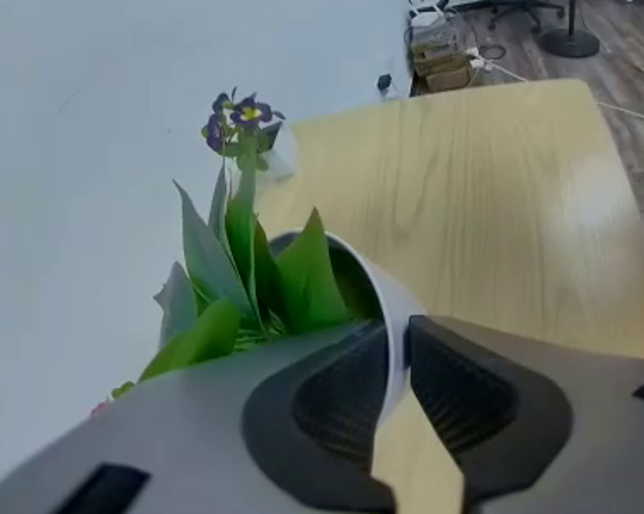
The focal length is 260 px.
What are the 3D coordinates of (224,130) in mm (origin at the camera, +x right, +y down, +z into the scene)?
(-147, -170, 340)

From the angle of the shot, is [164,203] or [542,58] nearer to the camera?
[164,203]

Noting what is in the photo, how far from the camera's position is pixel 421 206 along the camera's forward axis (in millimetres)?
285

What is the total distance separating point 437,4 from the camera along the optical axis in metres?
1.02

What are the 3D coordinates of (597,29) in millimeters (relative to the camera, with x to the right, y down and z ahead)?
(1837, -1521, 644)

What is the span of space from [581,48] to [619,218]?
5.970ft

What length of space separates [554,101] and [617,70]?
61.91 inches

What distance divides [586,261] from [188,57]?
2.154 ft

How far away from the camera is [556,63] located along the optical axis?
815mm

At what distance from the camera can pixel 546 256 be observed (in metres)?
0.19

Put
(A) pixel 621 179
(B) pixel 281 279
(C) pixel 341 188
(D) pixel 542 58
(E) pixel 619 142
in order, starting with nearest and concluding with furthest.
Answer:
(B) pixel 281 279 → (A) pixel 621 179 → (C) pixel 341 188 → (E) pixel 619 142 → (D) pixel 542 58

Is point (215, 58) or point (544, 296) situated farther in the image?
point (215, 58)

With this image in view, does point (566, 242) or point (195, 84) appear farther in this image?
point (195, 84)

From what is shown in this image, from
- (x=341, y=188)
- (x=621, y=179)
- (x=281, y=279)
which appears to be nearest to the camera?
(x=281, y=279)

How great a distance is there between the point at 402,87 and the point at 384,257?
134.6 centimetres

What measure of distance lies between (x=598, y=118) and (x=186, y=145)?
63.8 cm

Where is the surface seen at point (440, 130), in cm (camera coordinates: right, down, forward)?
(16.1, -17.6, 30.1)

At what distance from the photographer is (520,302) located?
0.651 feet

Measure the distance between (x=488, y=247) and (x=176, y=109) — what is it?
0.51 meters

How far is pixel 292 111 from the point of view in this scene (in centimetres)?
59.8

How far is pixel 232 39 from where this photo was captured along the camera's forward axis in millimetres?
427

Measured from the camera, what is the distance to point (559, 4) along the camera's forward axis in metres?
0.83

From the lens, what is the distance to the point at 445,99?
31.3 cm
